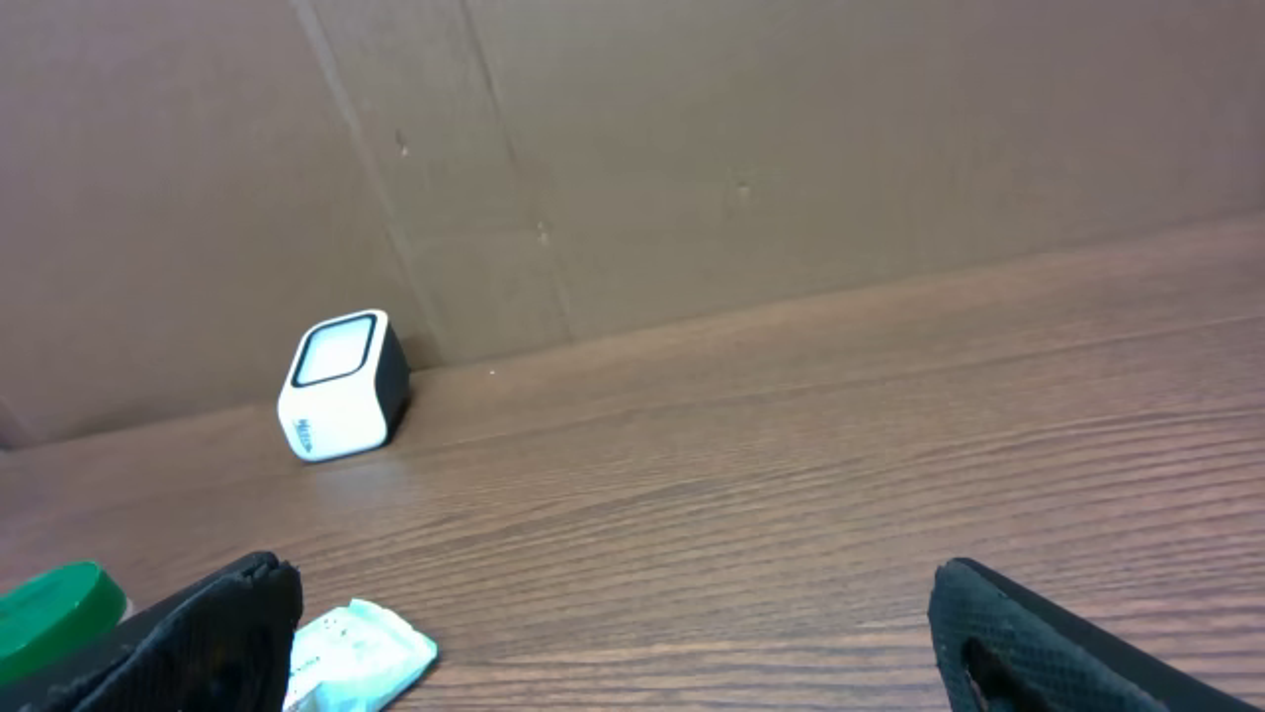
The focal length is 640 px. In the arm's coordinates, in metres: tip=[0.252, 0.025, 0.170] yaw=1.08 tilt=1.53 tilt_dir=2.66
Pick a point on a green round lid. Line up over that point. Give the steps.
Green round lid: at (68, 604)
Going straight down, the gripper lands: below the picture
Gap right in the picture ≈ -0.312 m
Gap up in the picture ≈ 0.154 m
Picture right, in the arm's axes = (cos(yaw), sin(yaw)) = (cos(1.08), sin(1.08)) = (0.471, 0.882)
Picture up, in the arm's axes = (-sin(yaw), cos(yaw)) = (-0.882, 0.471)
Move = gap right × picture right + gap up × picture up = -0.312 × (0.471, 0.882) + 0.154 × (-0.882, 0.471) = (-0.283, -0.203) m
Target = tip + move = (0.252, 0.025) + (-0.283, -0.203) = (-0.031, -0.178) m
Distance to move = √((-0.283)² + (-0.203)²) = 0.348 m
Lined up before the move (within 0.02 m)? 0.348 ≥ 0.02, so no
